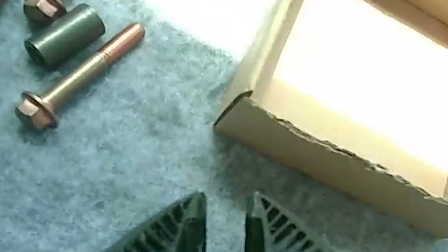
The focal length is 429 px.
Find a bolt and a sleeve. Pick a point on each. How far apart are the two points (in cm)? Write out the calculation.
Bolt: pixel (78, 77), depth ≈ 19.8 cm
Sleeve: pixel (67, 36), depth ≈ 19.7 cm
Gap across the image ≈ 1.9 cm
Depth gap = 19.8 − 19.7 = 0.1 cm
Distance = √(gap across the image² + depth gap²) = √(1.9² + 0.1²) = 1.9 cm
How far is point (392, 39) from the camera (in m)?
0.273
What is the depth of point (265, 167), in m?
0.224
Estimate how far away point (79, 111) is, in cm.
20.2
